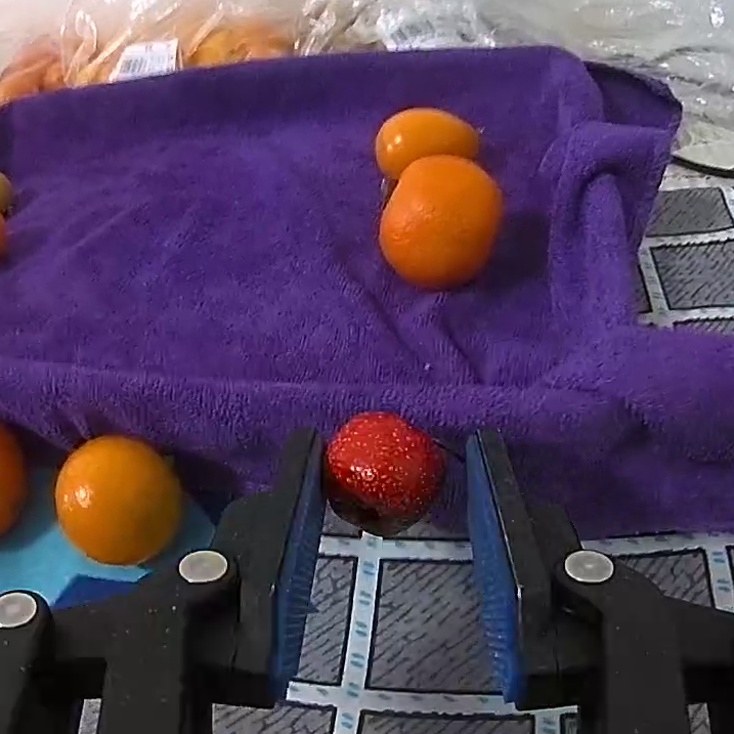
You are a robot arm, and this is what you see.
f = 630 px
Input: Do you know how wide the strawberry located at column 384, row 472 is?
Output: About 0.9 inches.
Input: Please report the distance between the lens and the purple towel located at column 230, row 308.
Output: About 8.3 inches.
